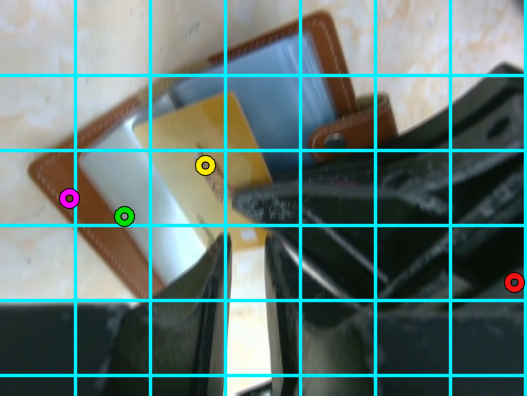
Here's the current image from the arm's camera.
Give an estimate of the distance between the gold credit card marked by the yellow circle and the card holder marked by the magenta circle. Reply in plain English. The vector from the gold credit card marked by the yellow circle to the card holder marked by the magenta circle has a length of 6.3 centimeters.
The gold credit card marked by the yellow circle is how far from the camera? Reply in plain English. Relative to the camera, the gold credit card marked by the yellow circle sits at a depth of 16.7 centimeters.
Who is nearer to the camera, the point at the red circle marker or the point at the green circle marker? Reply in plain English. Comparing how far the point at the red circle marker and the point at the green circle marker are from the camera, the nearer is the point at the red circle marker.
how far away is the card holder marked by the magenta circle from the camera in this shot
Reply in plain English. The card holder marked by the magenta circle sits 15.7 centimeters from the camera.
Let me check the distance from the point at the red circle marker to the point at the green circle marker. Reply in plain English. Measured point to point, the point at the red circle marker and the point at the green circle marker are 15.9 centimeters apart.
